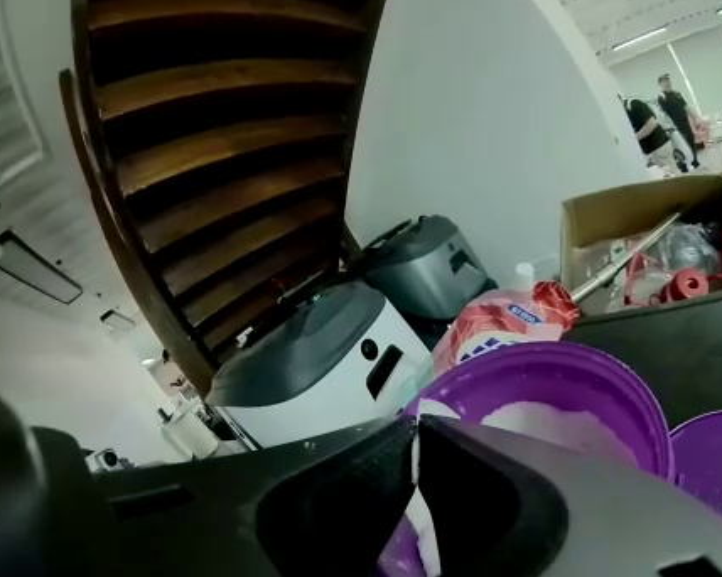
Estimate how far the surface at 270,73 lies from the surface at 285,134 in the physical scene. Give it in centimetres. Use a full sentence.
The vector from the surface at 285,134 to the surface at 270,73 has a length of 30.2 centimeters.
Estimate how far the surface at 368,137 lies from the surface at 618,122 in the physical scene. Give it in centimetres. Use a full sentence.
The vector from the surface at 618,122 to the surface at 368,137 has a length of 137.0 centimeters.
Estimate how far the surface at 412,56 lies from the surface at 307,172 in the physical scene. Give it in centimetres. Use a full sentence.
The vector from the surface at 307,172 to the surface at 412,56 has a length of 84.5 centimeters.
Figure out whether the surface at 618,122 or the surface at 221,399 is nearer the camera. Use a full sentence.
From the camera's viewpoint, the closer of the surface at 221,399 and the surface at 618,122 is the surface at 221,399.
Report the depth value at the surface at 270,73. Give it in centimetres. Use a full sentence.
The surface at 270,73 appears at a camera distance of 89.3 centimeters.
Report the depth value at the surface at 307,172. Give it in centimetres. Tell me briefly.
The depth at the surface at 307,172 is 145.0 centimeters.
